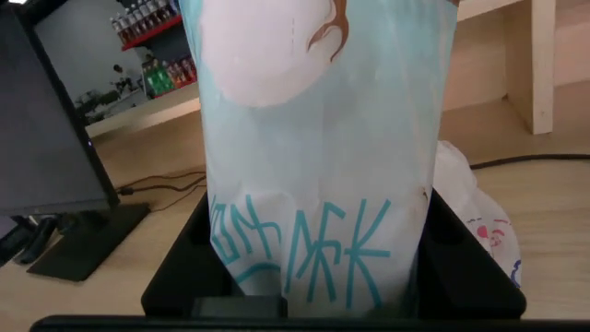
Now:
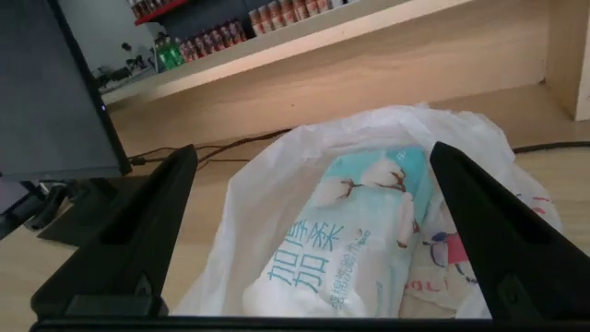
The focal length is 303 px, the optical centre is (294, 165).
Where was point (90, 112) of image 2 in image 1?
[75, 149]
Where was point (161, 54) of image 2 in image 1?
[149, 78]
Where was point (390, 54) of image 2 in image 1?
hidden
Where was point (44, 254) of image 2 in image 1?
[34, 289]
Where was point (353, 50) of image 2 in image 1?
hidden
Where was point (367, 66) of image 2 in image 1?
hidden
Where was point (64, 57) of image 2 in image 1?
[47, 98]
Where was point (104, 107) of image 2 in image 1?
[90, 142]
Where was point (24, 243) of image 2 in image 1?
[13, 279]
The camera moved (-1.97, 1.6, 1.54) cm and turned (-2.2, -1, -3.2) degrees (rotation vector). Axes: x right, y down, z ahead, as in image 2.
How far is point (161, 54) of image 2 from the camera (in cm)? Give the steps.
In image 1: (149, 78)
Lens distortion: small
Corrected for the turn = (149, 78) rotated by (2.2, 1, 3.2) degrees = (159, 58)
Shift in y = 58 − 54 = 4 px, too small to triangulate
Depth ≈ 183.5 cm
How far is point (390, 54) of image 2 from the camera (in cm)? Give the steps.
In image 1: hidden, so can't triangulate
Depth ≈ 45.0 cm
